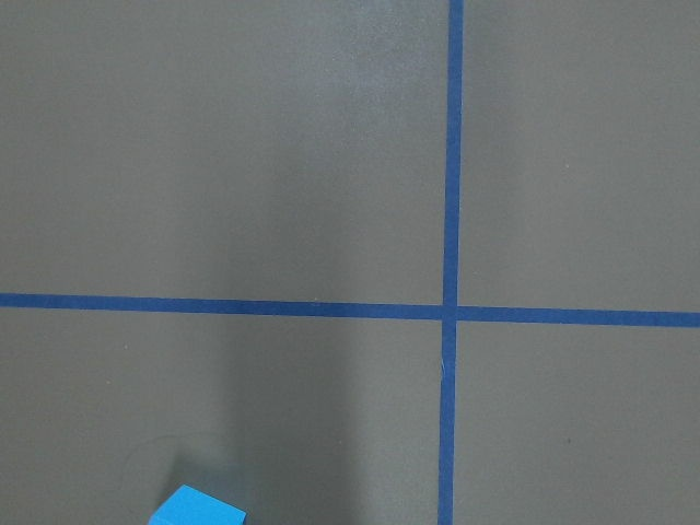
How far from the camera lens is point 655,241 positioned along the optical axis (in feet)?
1.126

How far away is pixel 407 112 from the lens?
35.7 cm

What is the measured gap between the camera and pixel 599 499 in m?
0.341

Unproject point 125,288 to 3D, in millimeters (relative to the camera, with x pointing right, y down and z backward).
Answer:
(-163, 20, -366)

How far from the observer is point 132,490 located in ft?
1.186

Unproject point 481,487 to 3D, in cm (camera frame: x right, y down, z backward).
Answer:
(9.0, 15.6, -34.6)

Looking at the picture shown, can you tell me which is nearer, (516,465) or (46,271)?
(516,465)

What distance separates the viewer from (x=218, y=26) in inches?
14.49

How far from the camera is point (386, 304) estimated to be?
353mm

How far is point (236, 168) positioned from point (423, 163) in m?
0.134

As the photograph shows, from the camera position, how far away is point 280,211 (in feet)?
1.183

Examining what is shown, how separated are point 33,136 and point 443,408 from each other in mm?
359

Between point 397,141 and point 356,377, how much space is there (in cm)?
16.9

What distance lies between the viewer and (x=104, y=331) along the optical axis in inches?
14.41

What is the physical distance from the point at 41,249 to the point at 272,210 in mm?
175

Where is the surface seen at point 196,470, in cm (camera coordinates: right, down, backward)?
(-11.0, 15.0, -35.9)

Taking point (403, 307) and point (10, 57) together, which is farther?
point (10, 57)

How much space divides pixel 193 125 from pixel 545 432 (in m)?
0.329

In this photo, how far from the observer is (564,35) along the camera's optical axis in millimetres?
351

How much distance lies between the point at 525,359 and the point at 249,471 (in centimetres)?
20.8

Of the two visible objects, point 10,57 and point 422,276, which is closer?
point 422,276
